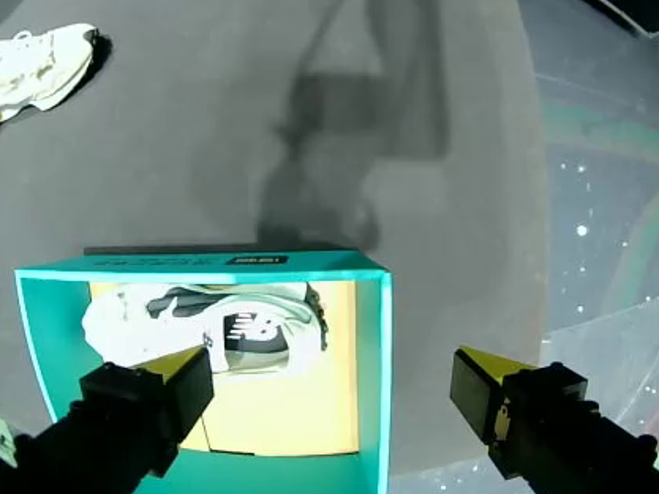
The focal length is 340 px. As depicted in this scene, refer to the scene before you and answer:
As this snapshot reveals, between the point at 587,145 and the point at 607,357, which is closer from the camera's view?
the point at 587,145

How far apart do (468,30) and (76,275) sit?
0.553 metres

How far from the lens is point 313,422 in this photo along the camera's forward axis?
398mm

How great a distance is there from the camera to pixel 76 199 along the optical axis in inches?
14.19

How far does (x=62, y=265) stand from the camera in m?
0.265

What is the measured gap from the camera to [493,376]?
0.284 feet

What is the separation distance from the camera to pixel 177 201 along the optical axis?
1.218 ft

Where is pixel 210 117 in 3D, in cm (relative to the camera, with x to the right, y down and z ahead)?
(-14.4, -15.4, 36.4)

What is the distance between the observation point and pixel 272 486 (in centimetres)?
33.9

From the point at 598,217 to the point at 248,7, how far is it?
162.5 cm

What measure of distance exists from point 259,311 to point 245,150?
0.189 m

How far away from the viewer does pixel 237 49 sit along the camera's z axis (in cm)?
35.7

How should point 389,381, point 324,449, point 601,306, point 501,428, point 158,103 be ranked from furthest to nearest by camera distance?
point 601,306 > point 324,449 > point 158,103 > point 389,381 > point 501,428

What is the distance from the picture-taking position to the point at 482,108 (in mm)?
384

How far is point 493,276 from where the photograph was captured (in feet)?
1.331

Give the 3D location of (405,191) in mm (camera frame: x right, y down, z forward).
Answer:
(90, -66, 387)

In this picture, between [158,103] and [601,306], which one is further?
[601,306]

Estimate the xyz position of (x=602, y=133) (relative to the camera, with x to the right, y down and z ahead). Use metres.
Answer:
(1.350, -0.552, 1.174)

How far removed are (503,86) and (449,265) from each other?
0.266 m

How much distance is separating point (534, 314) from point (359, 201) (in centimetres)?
30.8

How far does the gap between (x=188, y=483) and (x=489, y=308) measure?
464 mm

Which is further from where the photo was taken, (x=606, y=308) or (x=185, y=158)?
(x=606, y=308)

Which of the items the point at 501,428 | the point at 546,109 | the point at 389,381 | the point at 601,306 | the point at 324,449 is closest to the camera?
the point at 501,428
